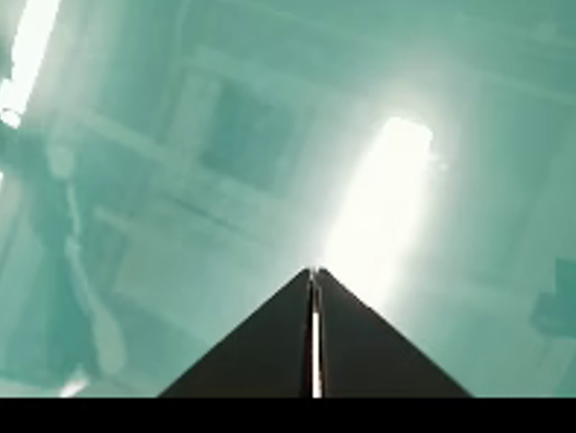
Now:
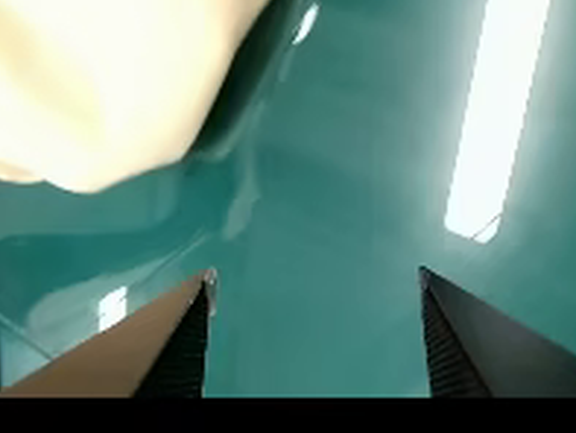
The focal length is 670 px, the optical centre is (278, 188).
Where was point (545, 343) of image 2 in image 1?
on the gripper
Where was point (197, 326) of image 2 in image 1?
on the gripper
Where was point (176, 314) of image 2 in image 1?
on the gripper
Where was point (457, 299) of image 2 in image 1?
on the gripper
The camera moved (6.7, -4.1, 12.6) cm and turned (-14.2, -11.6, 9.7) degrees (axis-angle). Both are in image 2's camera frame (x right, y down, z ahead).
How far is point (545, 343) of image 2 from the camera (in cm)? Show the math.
Same point in image 1: it moves with the camera, so can't triangulate
Depth ≈ 12.0 cm
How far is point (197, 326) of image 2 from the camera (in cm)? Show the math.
Same point in image 1: it moves with the camera, so can't triangulate
Depth ≈ 15.4 cm
